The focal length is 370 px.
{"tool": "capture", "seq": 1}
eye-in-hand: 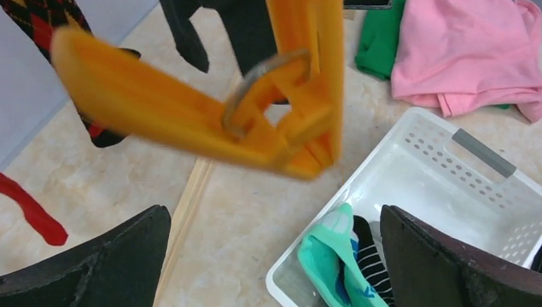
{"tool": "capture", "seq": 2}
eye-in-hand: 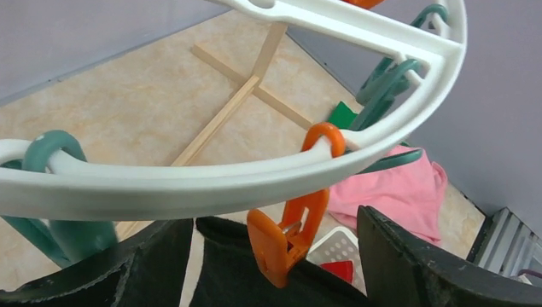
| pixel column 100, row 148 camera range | 55.7 cm |
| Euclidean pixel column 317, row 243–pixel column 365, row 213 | 38.6 cm |
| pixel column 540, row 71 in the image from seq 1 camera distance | 54.4 cm |
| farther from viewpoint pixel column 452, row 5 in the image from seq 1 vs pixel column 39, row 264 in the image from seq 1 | pixel column 452, row 5 in the image from seq 1 |
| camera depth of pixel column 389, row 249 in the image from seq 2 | 10.5 cm |
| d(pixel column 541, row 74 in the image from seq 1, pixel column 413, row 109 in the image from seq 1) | 23.7 cm |
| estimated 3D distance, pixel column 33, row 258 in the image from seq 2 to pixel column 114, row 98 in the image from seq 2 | 27.5 cm |
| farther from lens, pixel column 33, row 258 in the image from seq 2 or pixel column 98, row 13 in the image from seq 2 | pixel column 98, row 13 in the image from seq 2 |
